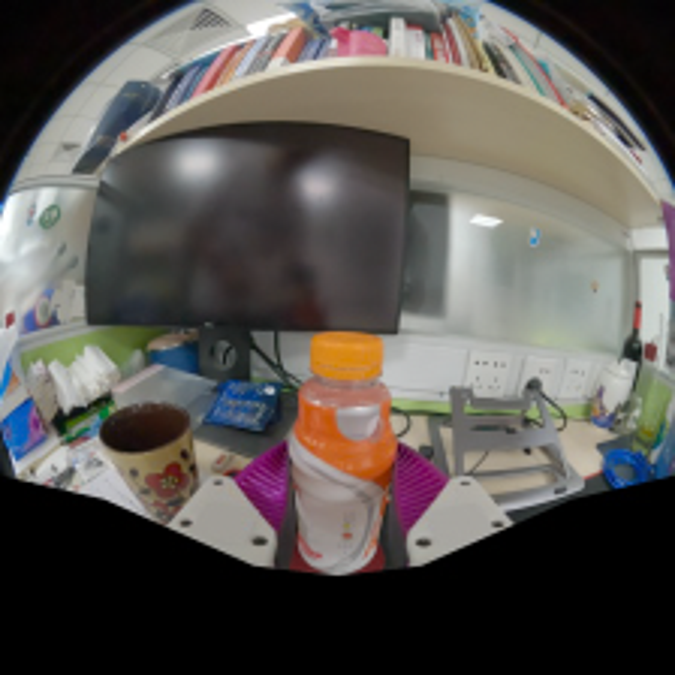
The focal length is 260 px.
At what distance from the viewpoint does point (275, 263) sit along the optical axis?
0.437m

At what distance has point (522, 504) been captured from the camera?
0.245 metres

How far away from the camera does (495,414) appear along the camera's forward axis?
0.442m

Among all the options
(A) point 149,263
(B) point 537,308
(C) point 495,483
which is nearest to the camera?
(C) point 495,483

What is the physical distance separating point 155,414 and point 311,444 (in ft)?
0.803

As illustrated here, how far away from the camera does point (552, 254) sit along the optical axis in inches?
17.18

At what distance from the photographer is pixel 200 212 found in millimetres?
388

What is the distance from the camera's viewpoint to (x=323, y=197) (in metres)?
0.420

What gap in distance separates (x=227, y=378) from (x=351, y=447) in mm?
521

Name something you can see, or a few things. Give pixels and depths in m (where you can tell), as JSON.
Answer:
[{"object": "clear plastic orange-capped bottle", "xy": [345, 453]}, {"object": "patterned ceramic mug", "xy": [152, 456], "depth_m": 0.163}]

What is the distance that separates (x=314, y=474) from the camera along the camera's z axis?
99mm

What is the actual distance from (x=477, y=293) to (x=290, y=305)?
1.267ft

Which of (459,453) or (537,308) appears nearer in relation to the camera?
(459,453)

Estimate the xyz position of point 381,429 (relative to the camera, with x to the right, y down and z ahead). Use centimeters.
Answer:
(1.8, 3.9, 10.5)

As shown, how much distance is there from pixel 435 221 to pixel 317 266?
27.1 centimetres

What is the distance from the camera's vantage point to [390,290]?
1.574ft

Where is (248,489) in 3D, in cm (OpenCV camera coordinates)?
(-3.5, 6.0, 8.5)

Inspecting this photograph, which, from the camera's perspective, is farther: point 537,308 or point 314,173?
point 537,308
